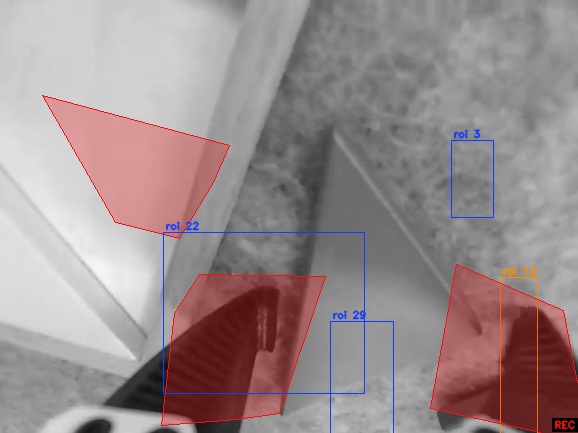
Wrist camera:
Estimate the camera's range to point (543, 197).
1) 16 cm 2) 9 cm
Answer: 2
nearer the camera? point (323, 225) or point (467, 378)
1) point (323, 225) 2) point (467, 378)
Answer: 1
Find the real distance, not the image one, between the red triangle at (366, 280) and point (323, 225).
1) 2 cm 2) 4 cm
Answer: 1
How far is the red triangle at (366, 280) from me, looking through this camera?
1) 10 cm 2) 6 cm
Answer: 1
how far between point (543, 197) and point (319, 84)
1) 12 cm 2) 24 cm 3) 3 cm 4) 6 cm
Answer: 4
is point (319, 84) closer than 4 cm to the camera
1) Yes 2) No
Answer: 2
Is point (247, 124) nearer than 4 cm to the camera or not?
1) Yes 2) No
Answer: 2
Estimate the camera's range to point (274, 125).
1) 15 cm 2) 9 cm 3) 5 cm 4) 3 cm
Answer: 2
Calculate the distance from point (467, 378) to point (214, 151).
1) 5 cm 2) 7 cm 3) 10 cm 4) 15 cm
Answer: 3
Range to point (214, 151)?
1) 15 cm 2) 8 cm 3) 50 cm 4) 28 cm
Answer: 2
